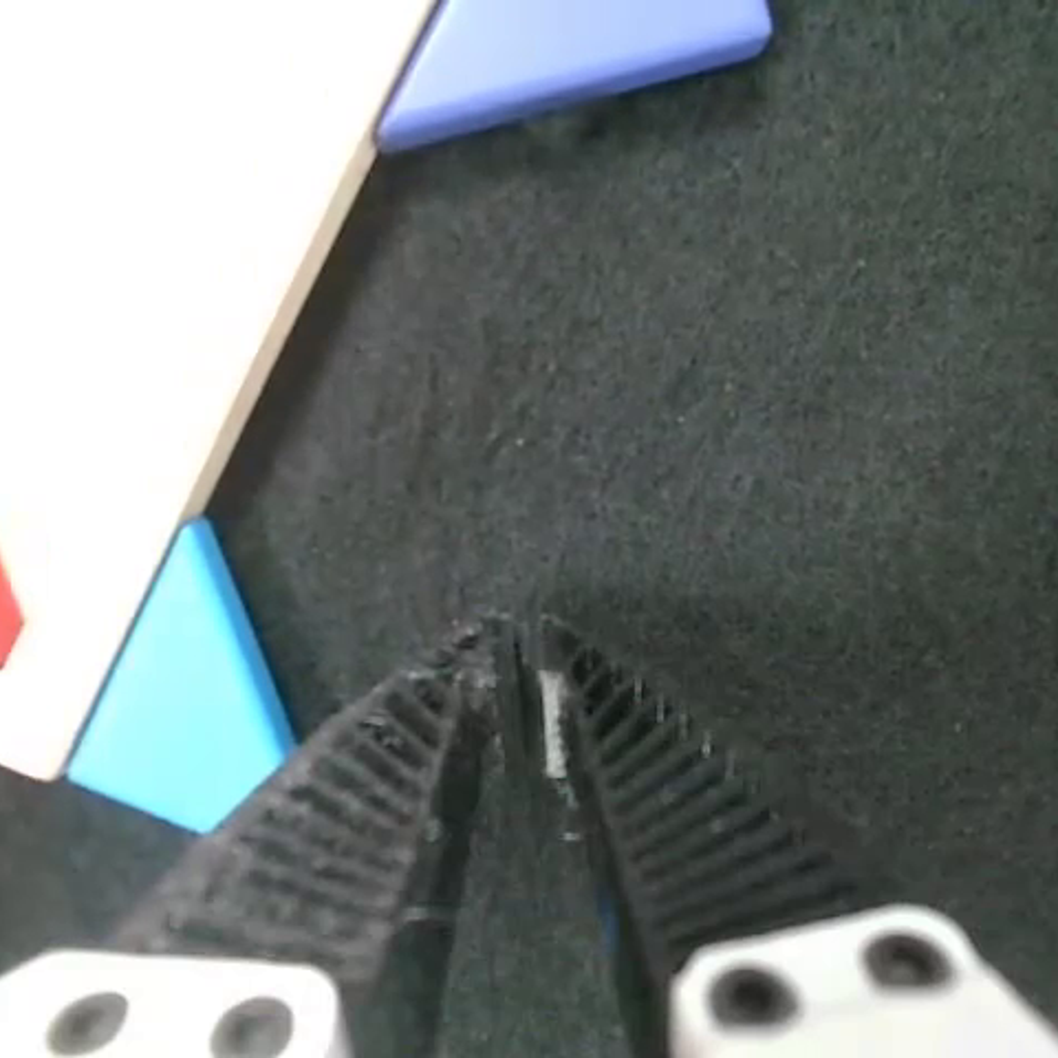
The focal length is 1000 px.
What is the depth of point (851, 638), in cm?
13.6
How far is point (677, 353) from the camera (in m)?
0.131
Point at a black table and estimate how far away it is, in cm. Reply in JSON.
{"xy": [964, 331], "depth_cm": 13.3}
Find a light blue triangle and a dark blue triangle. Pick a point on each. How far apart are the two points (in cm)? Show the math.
Light blue triangle: at (173, 686), depth ~ 12.2 cm
Dark blue triangle: at (569, 54), depth ~ 11.6 cm
Gap across the image ~ 8.9 cm
Depth gap = 12.2 - 11.6 = 0.6 cm
Straight-line distance = sqrt(gap across the image**2 + depth gap**2) = sqrt(8.9**2 + 0.6**2) = 8.9 cm
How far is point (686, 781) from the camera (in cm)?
10.0
